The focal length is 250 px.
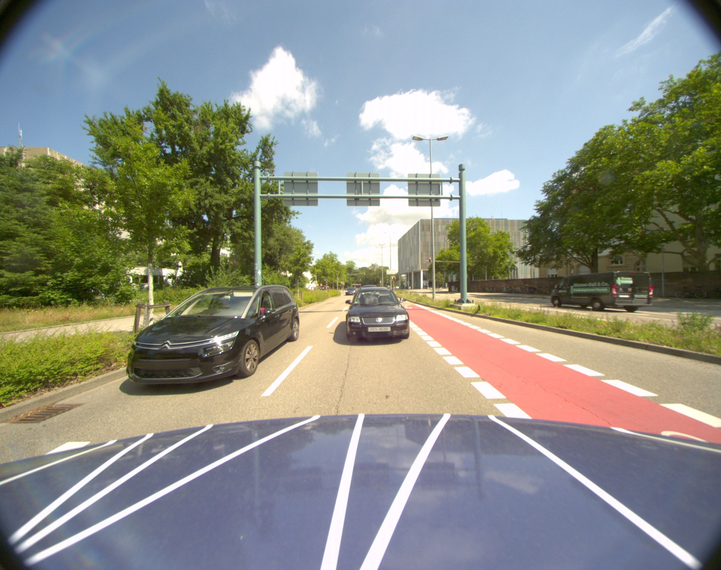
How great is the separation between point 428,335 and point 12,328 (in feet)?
45.2

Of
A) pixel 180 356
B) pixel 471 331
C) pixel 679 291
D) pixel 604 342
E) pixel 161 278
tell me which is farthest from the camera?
pixel 161 278

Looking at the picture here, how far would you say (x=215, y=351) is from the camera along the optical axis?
393 cm

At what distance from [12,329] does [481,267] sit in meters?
68.8

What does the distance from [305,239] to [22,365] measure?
49.1m

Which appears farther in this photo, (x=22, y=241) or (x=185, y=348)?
(x=22, y=241)

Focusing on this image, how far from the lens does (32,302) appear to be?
11551mm

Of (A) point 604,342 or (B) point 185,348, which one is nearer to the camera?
(B) point 185,348

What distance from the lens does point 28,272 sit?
11.9 meters

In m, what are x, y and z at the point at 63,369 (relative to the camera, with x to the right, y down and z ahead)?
(-4.81, 1.32, 4.09)

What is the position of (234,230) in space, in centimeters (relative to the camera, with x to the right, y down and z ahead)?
(-1087, -492, 2158)

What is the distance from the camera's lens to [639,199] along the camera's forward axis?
17807 mm

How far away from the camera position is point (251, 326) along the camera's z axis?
15.3ft

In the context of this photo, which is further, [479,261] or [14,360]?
[479,261]

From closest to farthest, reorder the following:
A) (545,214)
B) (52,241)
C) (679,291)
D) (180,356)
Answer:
(180,356)
(52,241)
(679,291)
(545,214)

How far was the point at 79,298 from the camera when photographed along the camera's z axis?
13.2 meters

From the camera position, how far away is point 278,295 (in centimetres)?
659

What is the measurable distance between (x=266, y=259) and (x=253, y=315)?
109 feet

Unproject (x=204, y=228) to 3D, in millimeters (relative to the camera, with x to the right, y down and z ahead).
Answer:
(-13744, -5185, 22158)

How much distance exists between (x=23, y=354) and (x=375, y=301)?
8.28m

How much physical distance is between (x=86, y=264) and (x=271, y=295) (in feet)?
42.4

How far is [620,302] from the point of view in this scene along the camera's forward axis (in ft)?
42.8

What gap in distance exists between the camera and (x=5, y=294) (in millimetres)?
11209
